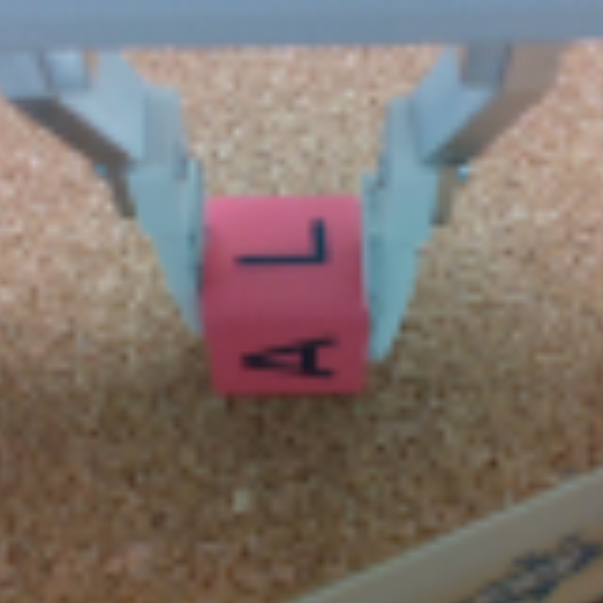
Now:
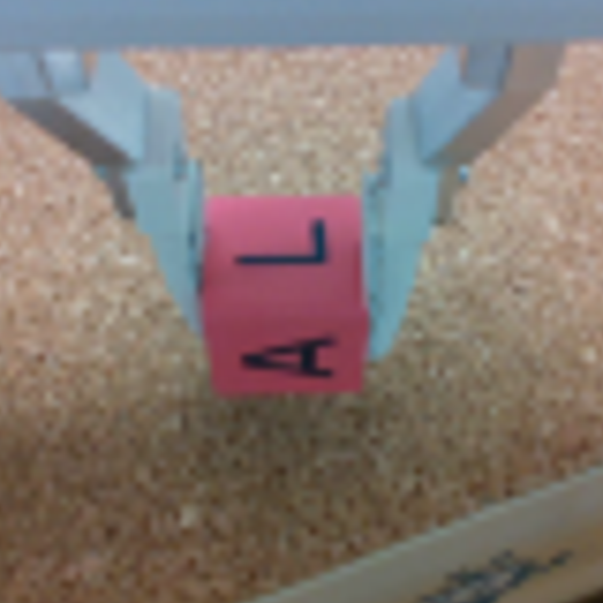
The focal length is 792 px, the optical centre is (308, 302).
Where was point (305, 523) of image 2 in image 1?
[369, 505]
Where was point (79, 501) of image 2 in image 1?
[120, 487]
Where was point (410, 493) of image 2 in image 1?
[481, 469]
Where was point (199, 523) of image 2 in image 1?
[253, 508]
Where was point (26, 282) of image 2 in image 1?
[48, 259]
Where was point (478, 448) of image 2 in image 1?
[552, 417]
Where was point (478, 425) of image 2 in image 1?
[550, 393]
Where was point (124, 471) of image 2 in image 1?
[167, 454]
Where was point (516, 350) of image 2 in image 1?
[584, 312]
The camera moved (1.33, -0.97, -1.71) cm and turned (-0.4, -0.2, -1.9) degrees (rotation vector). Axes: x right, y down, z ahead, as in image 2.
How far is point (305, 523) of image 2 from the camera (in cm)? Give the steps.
Same point in image 1: (369, 505)
Lens distortion: small
Without the rotation = (369, 505) rotated by (0.4, 0.2, 1.9) degrees = (365, 501)
Disparity in x = 365 - 305 = 60 px
Pixels from centre = 365 - 308 = 57 px
Depth = (focal length * move right - pixels from centre * move ahead) / disparity = (792 * 1.33 - 57 * (-1.71)) / 60 = (1053.36 - (-97.47)) / 60 = 1150.83 / 60 = 19.2 cm
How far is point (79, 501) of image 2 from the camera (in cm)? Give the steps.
Same point in image 1: (120, 487)
Lens distortion: small
Without the rotation = (120, 487) rotated by (0.4, 0.2, 1.9) degrees = (117, 475)
Disparity in x = 117 - 79 = 38 px
Pixels from centre = 117 - 308 = -191 px
Depth = (focal length * move right - pixels from centre * move ahead) / disparity = (792 * 1.33 - (-191) * (-1.71)) / 38 = (1053.36 - 326.61) / 38 = 726.75 / 38 = 19.1 cm
